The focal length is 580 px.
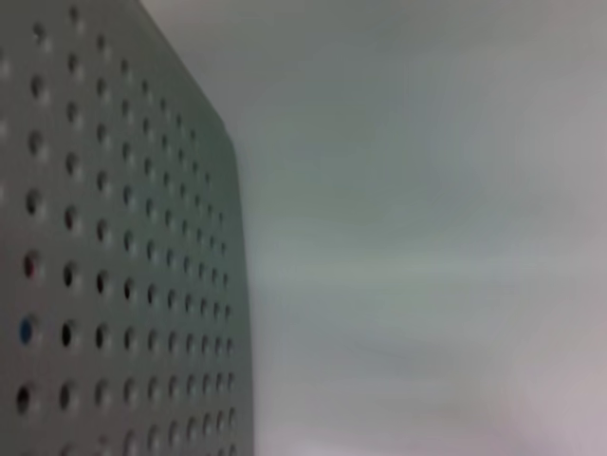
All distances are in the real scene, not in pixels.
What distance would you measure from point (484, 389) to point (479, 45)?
12.4cm

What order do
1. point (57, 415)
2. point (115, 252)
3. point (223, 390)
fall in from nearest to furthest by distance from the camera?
point (57, 415) < point (115, 252) < point (223, 390)

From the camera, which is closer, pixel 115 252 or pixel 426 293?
pixel 115 252

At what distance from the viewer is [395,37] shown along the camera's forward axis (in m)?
0.22

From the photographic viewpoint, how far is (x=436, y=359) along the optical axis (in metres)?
0.20

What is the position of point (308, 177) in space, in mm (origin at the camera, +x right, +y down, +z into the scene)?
(4, -21, 219)

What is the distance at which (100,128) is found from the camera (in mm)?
116

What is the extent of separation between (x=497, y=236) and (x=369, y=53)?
85 mm

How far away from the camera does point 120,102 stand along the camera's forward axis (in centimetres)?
12.7

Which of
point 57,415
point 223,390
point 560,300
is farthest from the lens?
point 560,300

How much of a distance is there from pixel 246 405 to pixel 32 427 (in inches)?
4.24

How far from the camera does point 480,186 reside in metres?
0.20

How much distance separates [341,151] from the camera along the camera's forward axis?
218mm

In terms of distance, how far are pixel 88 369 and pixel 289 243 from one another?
0.391 ft

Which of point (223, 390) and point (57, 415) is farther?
point (223, 390)

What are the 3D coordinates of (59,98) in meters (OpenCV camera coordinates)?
(-0.042, -0.024, 0.103)

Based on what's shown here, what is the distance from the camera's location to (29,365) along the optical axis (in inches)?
3.42

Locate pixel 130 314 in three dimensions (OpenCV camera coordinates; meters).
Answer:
(-0.034, 0.017, 0.119)

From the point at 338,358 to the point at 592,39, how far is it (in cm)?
14.6

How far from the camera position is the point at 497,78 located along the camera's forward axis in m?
0.21

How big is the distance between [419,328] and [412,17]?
0.388 ft

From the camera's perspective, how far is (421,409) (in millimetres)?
194
